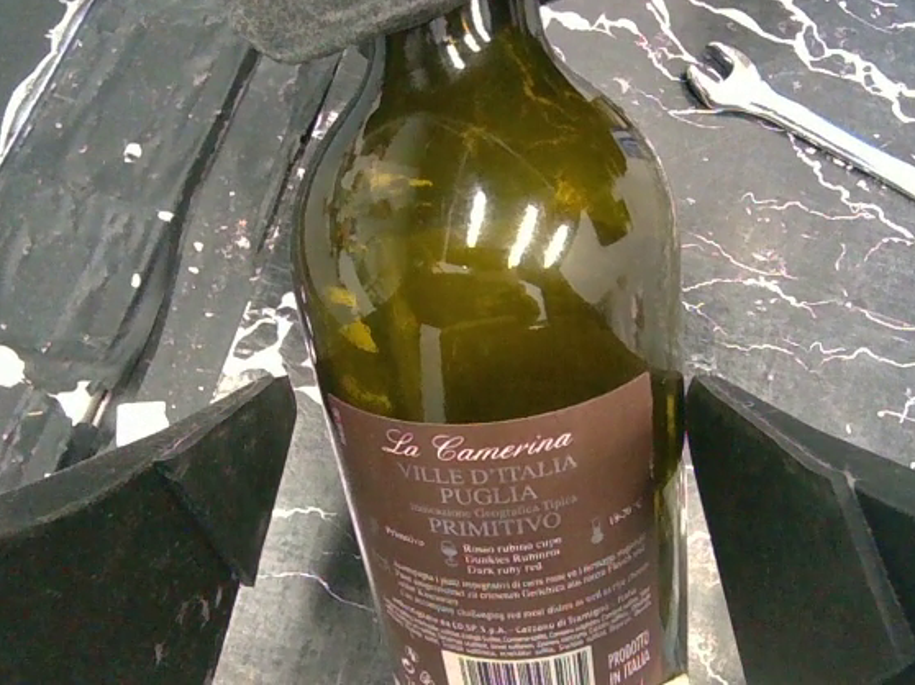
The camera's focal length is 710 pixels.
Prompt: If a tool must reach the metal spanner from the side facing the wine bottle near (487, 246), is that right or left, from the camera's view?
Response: left

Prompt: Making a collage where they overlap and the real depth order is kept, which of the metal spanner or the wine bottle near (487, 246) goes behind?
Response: the metal spanner

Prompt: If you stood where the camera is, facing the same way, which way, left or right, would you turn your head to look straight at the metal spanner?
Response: right

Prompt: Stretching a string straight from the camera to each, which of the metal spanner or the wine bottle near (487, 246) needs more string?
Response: the metal spanner

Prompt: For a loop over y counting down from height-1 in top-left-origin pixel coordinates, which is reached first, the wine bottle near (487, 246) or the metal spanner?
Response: the wine bottle

